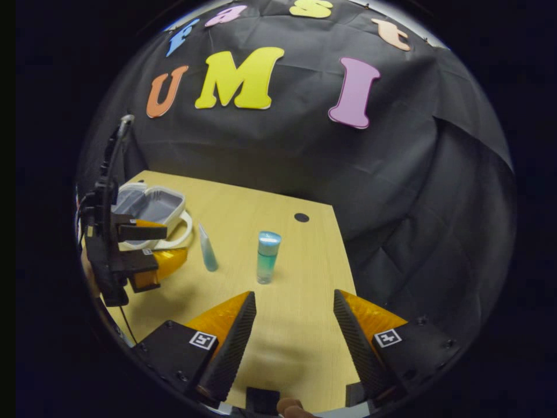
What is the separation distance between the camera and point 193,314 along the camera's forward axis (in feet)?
1.01

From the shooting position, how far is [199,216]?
0.61m

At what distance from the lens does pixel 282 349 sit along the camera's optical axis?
0.27 meters

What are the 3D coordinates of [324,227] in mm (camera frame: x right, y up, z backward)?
(166, -73, -679)

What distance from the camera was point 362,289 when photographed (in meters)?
1.01

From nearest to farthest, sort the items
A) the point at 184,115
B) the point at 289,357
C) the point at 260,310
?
the point at 289,357 < the point at 260,310 < the point at 184,115

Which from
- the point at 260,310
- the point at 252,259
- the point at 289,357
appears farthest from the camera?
the point at 252,259

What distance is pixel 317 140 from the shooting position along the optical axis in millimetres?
683

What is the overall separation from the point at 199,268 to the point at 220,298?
11.3 centimetres

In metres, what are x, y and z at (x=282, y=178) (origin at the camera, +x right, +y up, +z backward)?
(0.018, 0.147, -0.793)

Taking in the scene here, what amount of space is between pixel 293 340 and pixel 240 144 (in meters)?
0.76

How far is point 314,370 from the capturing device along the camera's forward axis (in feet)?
0.74

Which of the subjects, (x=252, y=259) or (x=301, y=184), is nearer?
(x=252, y=259)

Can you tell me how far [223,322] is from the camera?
9.2 centimetres

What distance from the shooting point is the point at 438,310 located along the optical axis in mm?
502

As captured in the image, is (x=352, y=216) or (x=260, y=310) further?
(x=352, y=216)

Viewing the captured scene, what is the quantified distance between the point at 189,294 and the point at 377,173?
32.15 inches

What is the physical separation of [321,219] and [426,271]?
1.934ft

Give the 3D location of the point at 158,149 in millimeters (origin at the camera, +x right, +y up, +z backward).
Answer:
(-579, 339, -747)

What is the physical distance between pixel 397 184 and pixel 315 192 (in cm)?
37.7

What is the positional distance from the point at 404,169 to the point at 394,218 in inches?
11.48

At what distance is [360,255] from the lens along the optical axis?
3.253 ft
